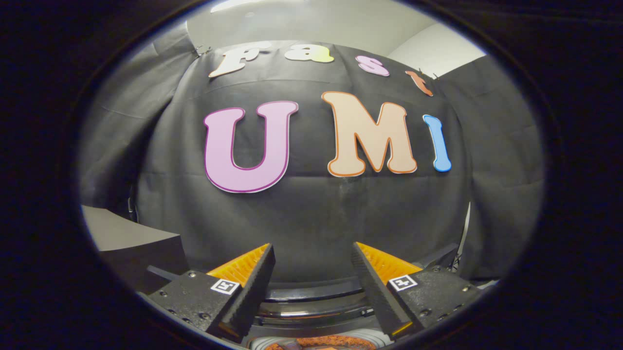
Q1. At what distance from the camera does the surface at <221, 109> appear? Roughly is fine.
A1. From the viewpoint of this photo, the surface at <221, 109> is 34 cm away.

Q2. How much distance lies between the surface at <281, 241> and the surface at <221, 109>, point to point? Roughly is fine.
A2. The 3D distance between the surface at <281, 241> and the surface at <221, 109> comes to 43 cm.

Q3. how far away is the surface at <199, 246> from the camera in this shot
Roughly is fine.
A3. The surface at <199, 246> has a depth from the camera of 30 cm.

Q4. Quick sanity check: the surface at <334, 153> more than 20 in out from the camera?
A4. Nope.

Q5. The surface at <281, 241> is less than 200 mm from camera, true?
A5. Nope.

